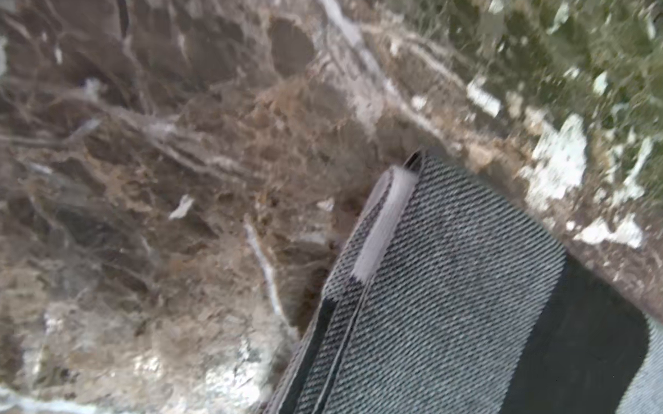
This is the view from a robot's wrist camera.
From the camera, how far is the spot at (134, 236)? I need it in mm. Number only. 133
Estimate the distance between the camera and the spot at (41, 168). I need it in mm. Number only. 127
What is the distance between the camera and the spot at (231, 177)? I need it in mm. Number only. 138
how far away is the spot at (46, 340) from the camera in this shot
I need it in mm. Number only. 130
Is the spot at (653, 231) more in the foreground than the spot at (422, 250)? no
